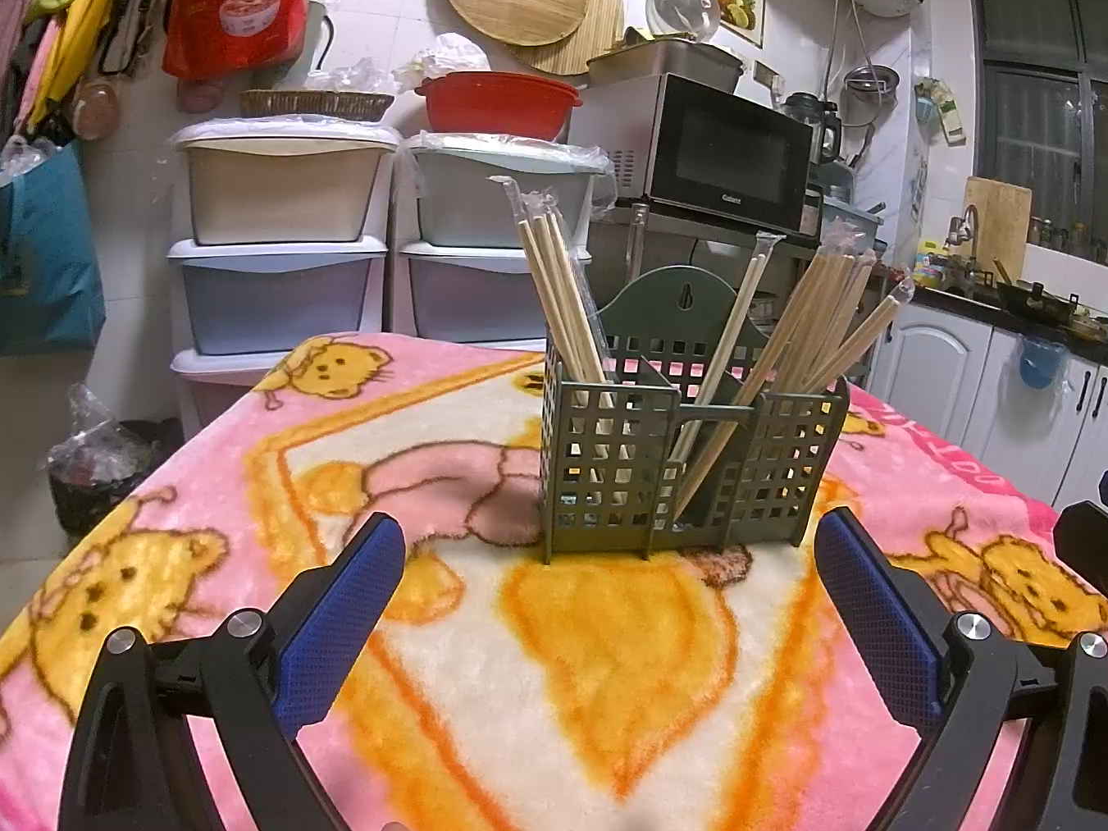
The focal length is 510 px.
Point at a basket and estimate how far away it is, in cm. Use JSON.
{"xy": [254, 102], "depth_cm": 52.0}
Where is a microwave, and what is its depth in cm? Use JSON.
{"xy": [691, 147], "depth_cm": 88.7}
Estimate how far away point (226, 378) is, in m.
0.569
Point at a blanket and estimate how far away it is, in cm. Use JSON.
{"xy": [677, 724], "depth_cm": 17.1}
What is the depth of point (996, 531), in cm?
32.4
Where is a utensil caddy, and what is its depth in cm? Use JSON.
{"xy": [609, 477], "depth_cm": 26.6}
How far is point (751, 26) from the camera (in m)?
1.348
